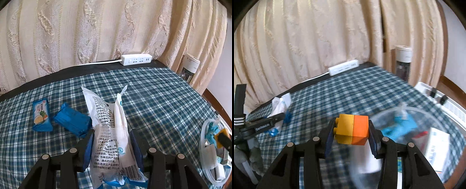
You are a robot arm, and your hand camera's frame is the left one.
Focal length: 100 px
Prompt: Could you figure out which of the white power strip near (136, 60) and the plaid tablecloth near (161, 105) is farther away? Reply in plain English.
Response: Looks like the white power strip.

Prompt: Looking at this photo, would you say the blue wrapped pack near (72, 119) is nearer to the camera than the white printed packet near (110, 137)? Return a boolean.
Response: False

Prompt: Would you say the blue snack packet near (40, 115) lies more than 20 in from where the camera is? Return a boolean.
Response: False

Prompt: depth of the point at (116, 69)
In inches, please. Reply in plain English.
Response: Close to 15.9 in.

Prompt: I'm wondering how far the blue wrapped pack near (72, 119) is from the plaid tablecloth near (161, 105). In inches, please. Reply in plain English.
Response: I get 9.6 in.

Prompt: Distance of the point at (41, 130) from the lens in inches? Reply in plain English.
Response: Maybe 6.6 in.

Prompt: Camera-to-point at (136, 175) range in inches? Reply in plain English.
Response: Approximately 2.8 in.

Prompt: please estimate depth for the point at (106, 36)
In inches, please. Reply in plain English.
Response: About 13.8 in from the camera.

